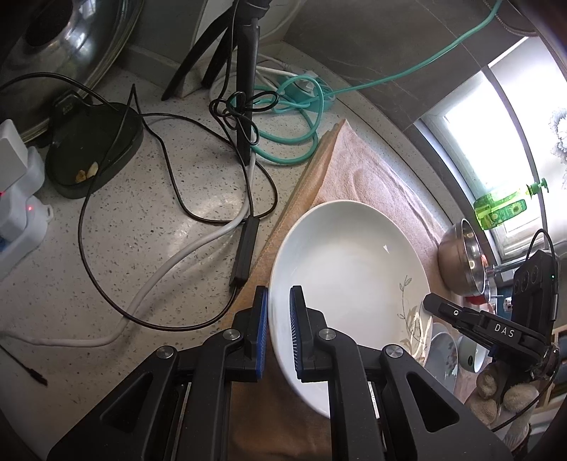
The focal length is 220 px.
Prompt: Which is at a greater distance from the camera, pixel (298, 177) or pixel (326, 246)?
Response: Pixel (298, 177) is deeper.

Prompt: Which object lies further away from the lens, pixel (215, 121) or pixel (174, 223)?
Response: Pixel (215, 121) is more distant.

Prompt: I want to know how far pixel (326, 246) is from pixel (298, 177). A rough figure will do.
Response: Close to 134 millimeters.

